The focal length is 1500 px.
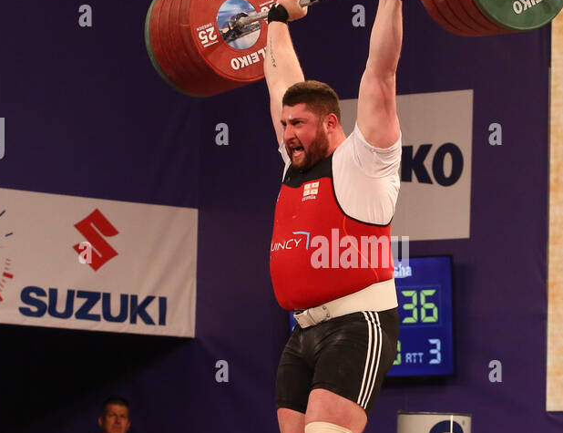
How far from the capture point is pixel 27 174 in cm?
880

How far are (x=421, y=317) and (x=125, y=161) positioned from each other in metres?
2.13

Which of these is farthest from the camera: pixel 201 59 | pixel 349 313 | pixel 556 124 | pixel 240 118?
pixel 240 118

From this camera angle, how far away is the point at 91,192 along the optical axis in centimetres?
907

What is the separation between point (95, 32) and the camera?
9206 mm

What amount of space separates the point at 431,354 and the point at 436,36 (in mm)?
1859

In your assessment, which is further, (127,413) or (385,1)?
(127,413)

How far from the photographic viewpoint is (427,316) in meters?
8.42

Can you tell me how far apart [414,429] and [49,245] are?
3.92m

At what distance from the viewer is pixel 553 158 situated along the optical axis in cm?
798

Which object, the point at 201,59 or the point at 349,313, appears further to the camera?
the point at 201,59

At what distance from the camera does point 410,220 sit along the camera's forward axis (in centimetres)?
866

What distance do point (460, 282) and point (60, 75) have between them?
2.69m

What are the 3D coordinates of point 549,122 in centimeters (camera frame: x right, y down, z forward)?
(145, -51, 806)

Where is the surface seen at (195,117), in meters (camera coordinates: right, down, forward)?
(-0.55, -0.63, 9.65)

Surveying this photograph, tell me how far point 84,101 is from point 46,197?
2.21 feet

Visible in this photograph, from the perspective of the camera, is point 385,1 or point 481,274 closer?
point 385,1

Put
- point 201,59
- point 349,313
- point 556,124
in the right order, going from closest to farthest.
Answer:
point 349,313 → point 201,59 → point 556,124

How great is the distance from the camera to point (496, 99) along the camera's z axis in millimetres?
8393

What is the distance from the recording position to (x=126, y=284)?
9170 mm

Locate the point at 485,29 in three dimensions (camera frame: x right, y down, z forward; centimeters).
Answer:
(56, -52, 414)

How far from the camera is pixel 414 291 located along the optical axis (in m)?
8.49

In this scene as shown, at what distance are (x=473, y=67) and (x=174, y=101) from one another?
206 centimetres
